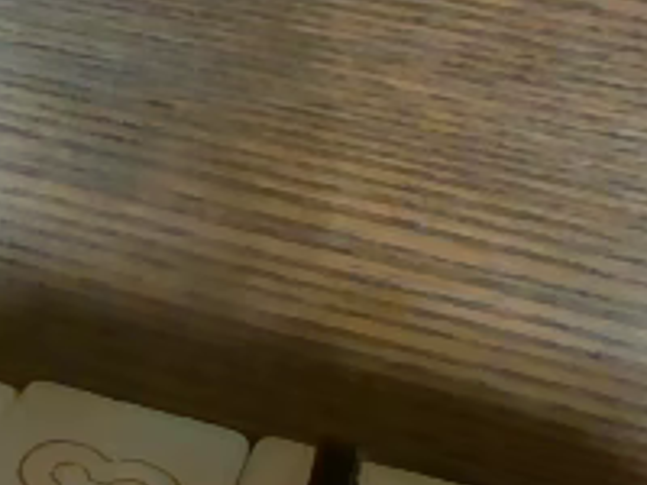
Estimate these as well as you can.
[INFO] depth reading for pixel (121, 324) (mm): 125
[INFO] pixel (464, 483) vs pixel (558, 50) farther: pixel (464, 483)
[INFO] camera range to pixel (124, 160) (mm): 114
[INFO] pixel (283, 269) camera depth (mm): 117
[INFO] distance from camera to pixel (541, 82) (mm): 103
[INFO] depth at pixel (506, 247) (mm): 111
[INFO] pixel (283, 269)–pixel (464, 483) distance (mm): 34
